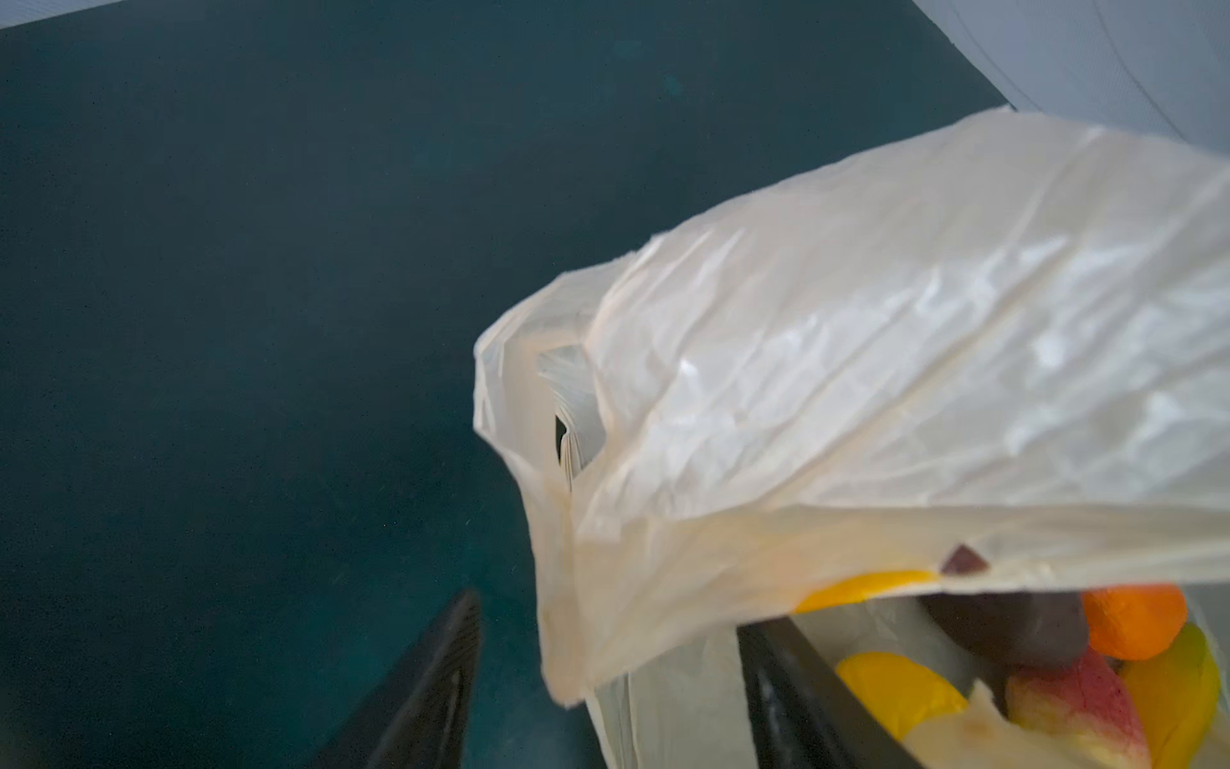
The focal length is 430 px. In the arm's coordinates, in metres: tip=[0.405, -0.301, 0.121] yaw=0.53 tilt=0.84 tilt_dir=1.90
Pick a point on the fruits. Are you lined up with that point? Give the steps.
Fruits: pixel (1062, 656)
Going straight down, the gripper lands at: (557, 582)
Error right in the image ≈ 0.214 m
Error up in the image ≈ -0.027 m
Image right, in the arm's axes = (cos(yaw), sin(yaw)) = (cos(0.53), sin(0.53)) = (0.863, 0.506)
Image up, in the arm's axes = (-sin(yaw), cos(yaw)) = (-0.506, 0.863)
Move = error right * image right + error up * image up = 0.214 * (0.863, 0.506) + (-0.027) * (-0.506, 0.863) = (0.198, 0.085) m
Goal = tip + move = (0.405, -0.301) + (0.198, 0.085) = (0.603, -0.216) m
Length of the move = sqrt(0.198^2 + 0.085^2) = 0.215 m
Lined up (within 0.02 m)? 0.215 >= 0.02, so no
